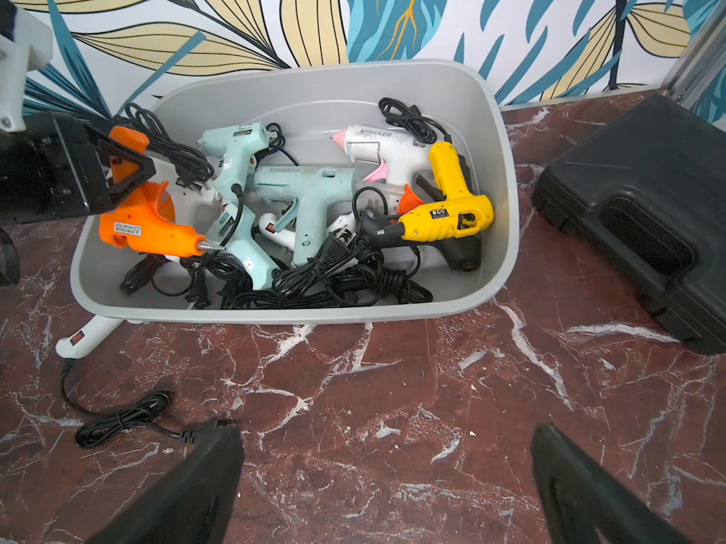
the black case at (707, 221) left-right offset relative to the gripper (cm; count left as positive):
-30.9
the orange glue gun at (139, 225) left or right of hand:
left
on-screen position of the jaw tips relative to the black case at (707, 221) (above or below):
below
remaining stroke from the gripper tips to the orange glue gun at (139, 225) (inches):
8.9
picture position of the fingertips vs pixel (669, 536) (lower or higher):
higher
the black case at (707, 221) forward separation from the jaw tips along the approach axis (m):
0.221
